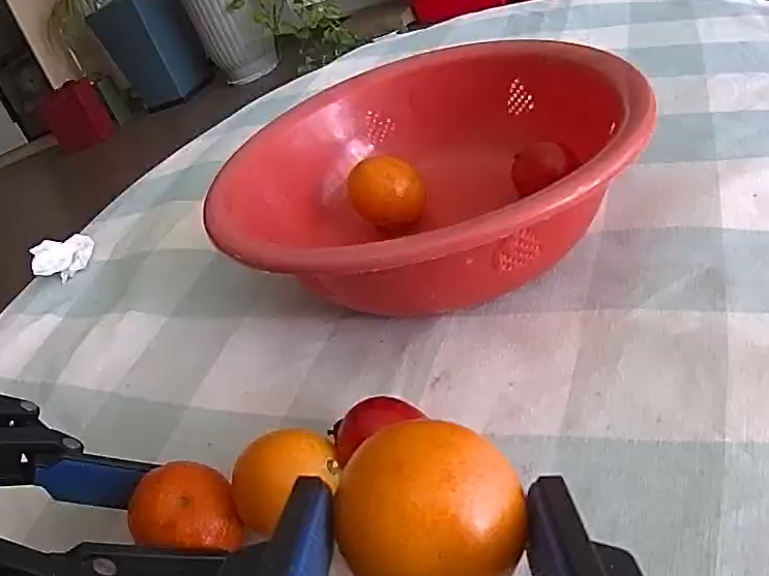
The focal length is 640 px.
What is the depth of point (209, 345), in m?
0.291
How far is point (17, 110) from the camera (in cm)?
280.9
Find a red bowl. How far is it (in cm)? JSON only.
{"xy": [455, 112], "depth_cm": 33.2}
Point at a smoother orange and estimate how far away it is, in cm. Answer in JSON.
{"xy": [426, 513], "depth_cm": 10.6}
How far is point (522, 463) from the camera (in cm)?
19.6
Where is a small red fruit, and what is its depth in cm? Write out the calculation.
Pixel: (358, 416)
Opposite edges: (334, 443), (404, 401)
Size in pixels = √((404 − 334)² + (443 − 401)²) = 82 px
Real size ≈ 2.6 cm
Distance from the camera = focal length × real size / size in pixels = 640 × 2.6 / 82 = 20.3 cm
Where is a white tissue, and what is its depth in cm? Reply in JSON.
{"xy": [53, 256], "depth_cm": 38.6}
